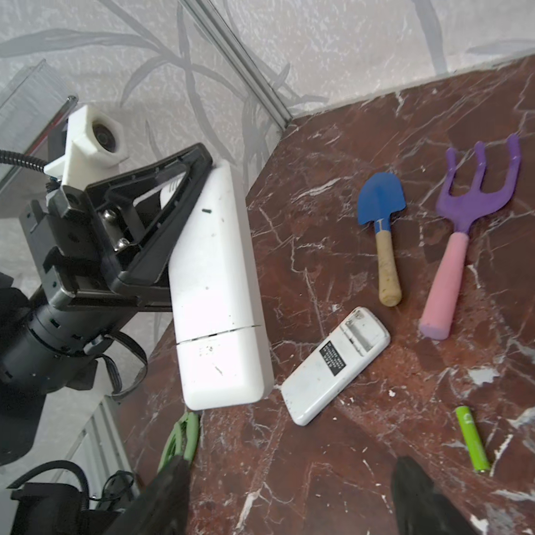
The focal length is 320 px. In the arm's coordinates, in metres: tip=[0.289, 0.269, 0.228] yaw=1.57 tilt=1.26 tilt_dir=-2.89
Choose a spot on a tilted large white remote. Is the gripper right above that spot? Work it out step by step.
Tilted large white remote: pixel (218, 295)
Spot straight below the gripper: (471, 531)
Offset right in the picture ≈ -0.047 m
Offset up in the picture ≈ 0.088 m
Picture right, in the arm's axes = (cos(yaw), sin(yaw)) = (cos(1.57), sin(1.57)) = (0.001, 1.000)
Picture up, in the arm's axes = (-sin(yaw), cos(yaw)) = (-1.000, 0.001)
Move = offset right × picture right + offset up × picture up = -0.047 × (0.001, 1.000) + 0.088 × (-1.000, 0.001) = (-0.088, -0.047) m
New position = tip + move = (0.289, 0.269) + (-0.088, -0.047) = (0.201, 0.222) m
Distance to move = √((-0.088)² + (-0.047)²) = 0.100 m
Lined up (within 0.02 m)? 0.100 ≥ 0.02, so no
